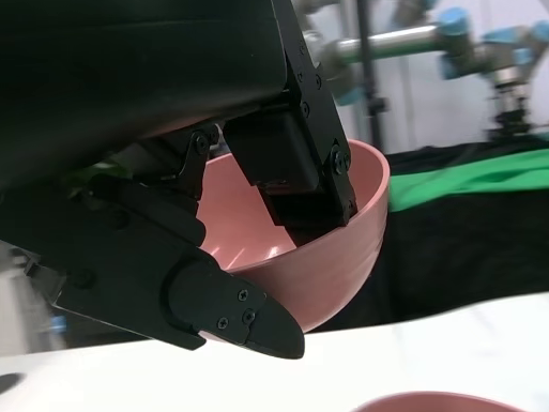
Q1. Of point (67, 235) and point (329, 257), which one is farther from the camera?
A1. point (329, 257)

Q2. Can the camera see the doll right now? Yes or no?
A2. no

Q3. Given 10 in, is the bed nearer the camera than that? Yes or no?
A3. This photo doesn't show any bed.

Q4. Can the camera see the green cloth right now? Yes or no?
A4. yes

